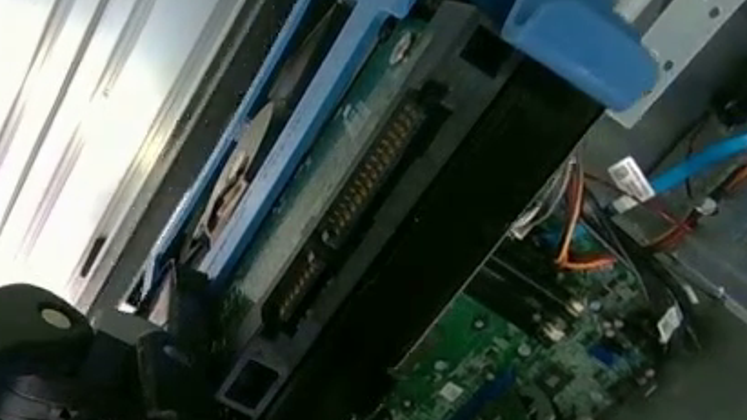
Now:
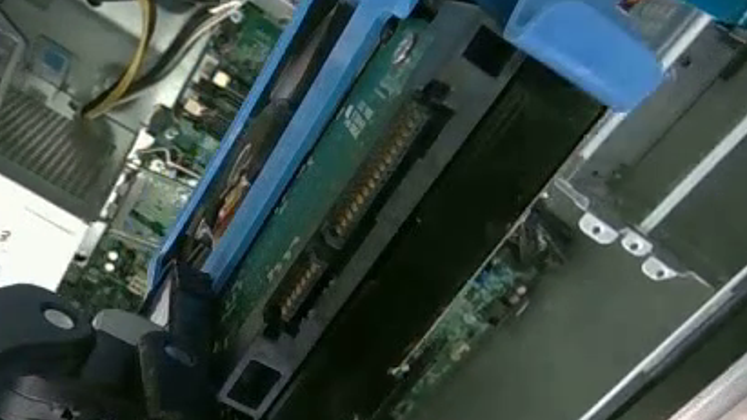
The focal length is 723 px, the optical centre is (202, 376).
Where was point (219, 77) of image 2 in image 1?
hidden
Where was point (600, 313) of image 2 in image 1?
[743, 409]
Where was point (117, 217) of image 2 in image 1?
hidden
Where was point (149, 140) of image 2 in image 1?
hidden
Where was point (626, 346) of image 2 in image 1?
out of view
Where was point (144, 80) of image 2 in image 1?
hidden
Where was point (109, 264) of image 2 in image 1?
hidden
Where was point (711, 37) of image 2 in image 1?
out of view
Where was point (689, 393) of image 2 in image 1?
out of view
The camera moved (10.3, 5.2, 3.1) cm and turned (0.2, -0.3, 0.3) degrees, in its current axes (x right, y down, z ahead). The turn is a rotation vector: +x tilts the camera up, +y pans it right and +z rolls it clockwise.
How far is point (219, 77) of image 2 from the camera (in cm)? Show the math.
In image 1: hidden, so can't triangulate
Depth by eye ≈ 37.9 cm
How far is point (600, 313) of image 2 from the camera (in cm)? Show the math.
In image 1: (743, 409)
Lens distortion: too large to triangulate
Depth by eye ≈ 37.2 cm
